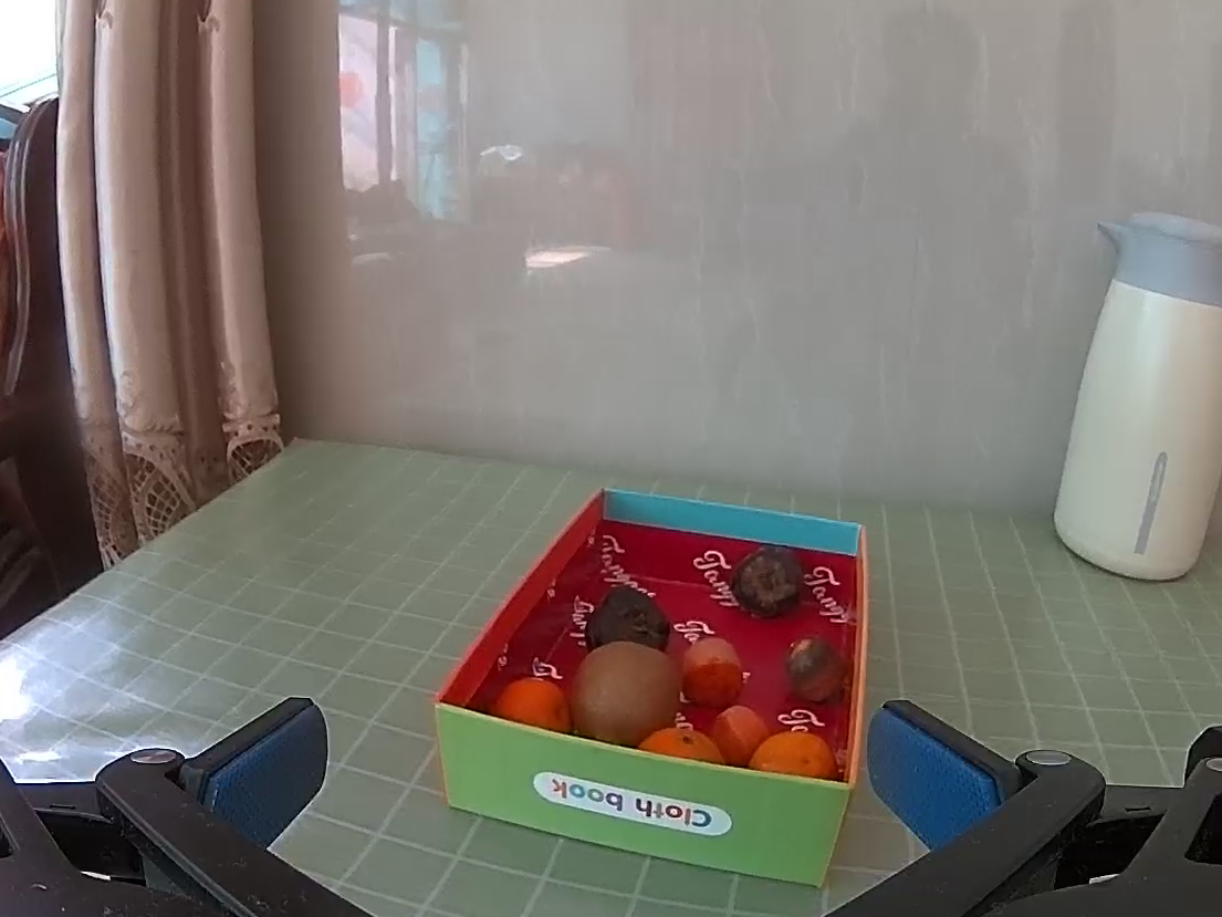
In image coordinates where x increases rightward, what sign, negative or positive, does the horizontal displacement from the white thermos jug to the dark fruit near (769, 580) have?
Negative.
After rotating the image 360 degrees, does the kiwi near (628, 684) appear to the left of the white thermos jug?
Yes.
